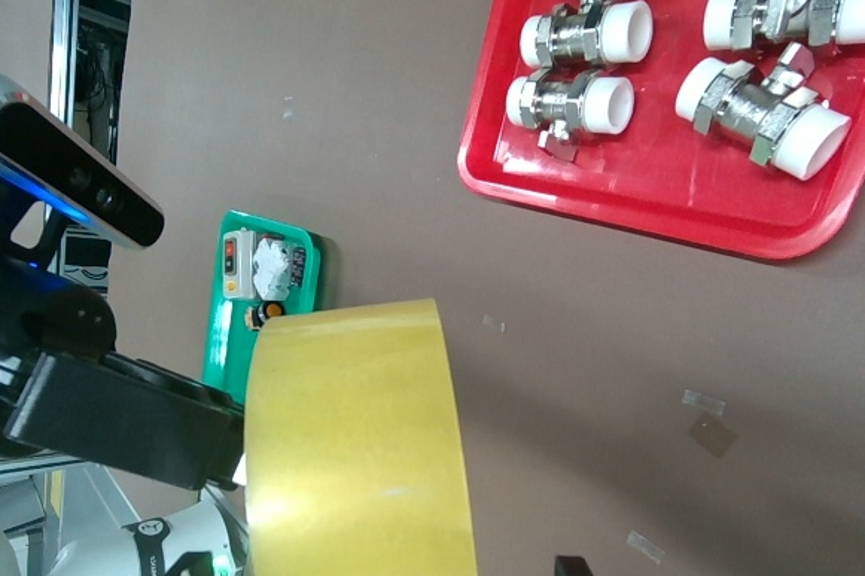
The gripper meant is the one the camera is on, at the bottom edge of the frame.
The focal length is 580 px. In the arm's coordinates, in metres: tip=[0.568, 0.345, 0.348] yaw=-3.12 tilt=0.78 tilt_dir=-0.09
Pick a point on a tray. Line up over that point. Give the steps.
Tray: at (664, 180)
Where the gripper would land: (390, 567)
Offset right in the image: about -0.061 m, ignoring height (the point only appears right of the landing spot because of the viewpoint)
Offset up in the image: about 0.185 m
Image right, in the arm's axes = (cos(yaw), sin(yaw)) = (cos(-3.12), sin(-3.12)) = (-1.000, -0.022)
Image up, in the arm's axes = (-sin(yaw), cos(yaw)) = (0.022, -1.000)
Move = offset right * image right + offset up * image up = -0.061 * (-1.000, -0.022) + 0.185 * (0.022, -1.000) = (0.065, -0.184) m
New position = tip + move = (0.568, 0.345) + (0.065, -0.184) = (0.633, 0.161) m
Length of the move = sqrt(0.065^2 + (-0.184)^2) = 0.195 m
Lined up already (within 0.02 m)? 0.195 >= 0.02, so no
